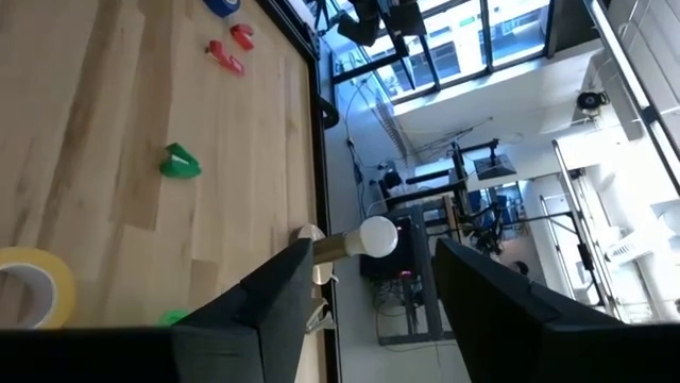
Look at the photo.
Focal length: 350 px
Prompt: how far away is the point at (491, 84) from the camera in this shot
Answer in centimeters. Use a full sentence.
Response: The z-distance from the camera to the point at (491, 84) is 448.7 centimeters.

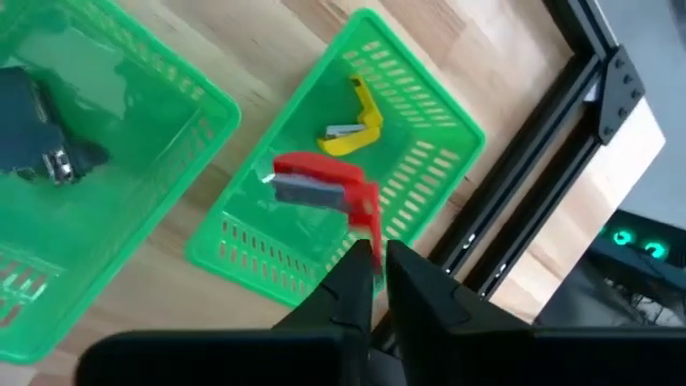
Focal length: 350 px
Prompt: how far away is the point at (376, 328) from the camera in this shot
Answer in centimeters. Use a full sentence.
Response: The z-distance from the camera to the point at (376, 328) is 30.6 centimeters.

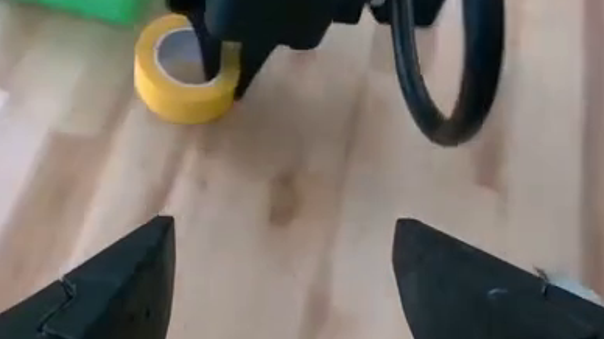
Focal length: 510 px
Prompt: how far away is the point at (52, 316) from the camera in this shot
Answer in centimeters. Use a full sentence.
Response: The z-distance from the camera to the point at (52, 316) is 6.1 centimeters.

